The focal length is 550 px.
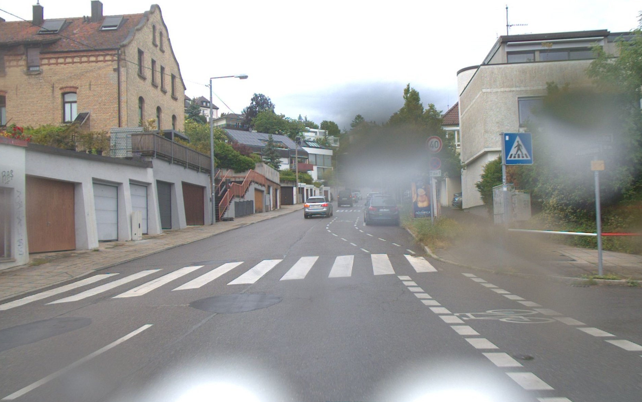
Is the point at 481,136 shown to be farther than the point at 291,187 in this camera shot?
No

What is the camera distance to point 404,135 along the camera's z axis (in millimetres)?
30345

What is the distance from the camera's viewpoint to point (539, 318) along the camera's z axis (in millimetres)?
7504

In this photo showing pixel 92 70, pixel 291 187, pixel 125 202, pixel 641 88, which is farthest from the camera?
pixel 291 187

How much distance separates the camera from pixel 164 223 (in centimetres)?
2730

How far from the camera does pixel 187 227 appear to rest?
95.9ft

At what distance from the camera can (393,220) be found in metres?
29.4

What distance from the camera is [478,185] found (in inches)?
1108

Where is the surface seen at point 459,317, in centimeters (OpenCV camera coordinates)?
(194, 155, 768)

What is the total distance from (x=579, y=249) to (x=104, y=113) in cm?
2886

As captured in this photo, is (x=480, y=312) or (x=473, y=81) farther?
(x=473, y=81)

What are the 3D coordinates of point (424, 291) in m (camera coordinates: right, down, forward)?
(1.92, 1.59, 10.13)

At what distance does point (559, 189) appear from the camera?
18.6 metres

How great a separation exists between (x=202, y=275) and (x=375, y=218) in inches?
665

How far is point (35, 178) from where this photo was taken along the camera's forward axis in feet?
55.6

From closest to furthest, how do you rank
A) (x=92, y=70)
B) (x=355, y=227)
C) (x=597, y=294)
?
(x=597, y=294)
(x=355, y=227)
(x=92, y=70)

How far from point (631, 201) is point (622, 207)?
35 cm

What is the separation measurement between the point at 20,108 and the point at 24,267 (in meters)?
23.6

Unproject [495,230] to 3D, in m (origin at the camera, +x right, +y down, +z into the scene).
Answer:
(6.96, 1.12, 21.92)

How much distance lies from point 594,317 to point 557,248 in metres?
8.50

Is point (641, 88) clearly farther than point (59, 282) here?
Yes

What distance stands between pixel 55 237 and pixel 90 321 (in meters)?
10.8

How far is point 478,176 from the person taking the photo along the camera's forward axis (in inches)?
1233
